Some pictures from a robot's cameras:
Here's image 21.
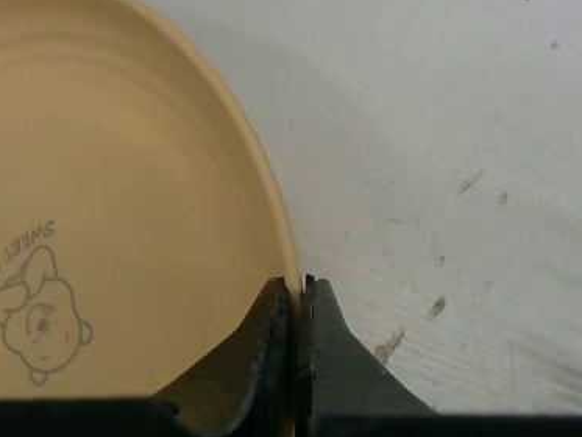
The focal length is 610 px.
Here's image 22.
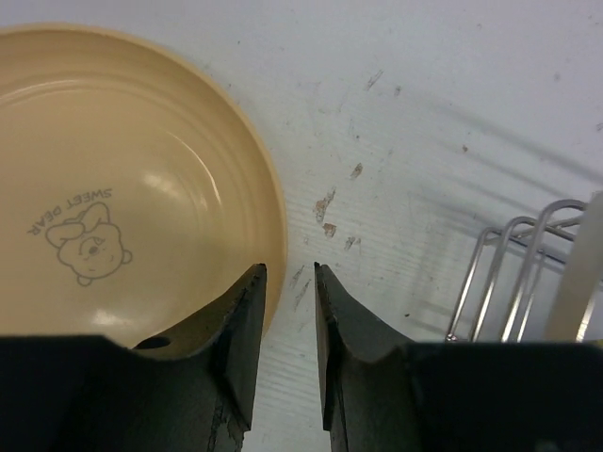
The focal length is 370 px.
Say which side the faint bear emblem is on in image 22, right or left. left
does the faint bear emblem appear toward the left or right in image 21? left
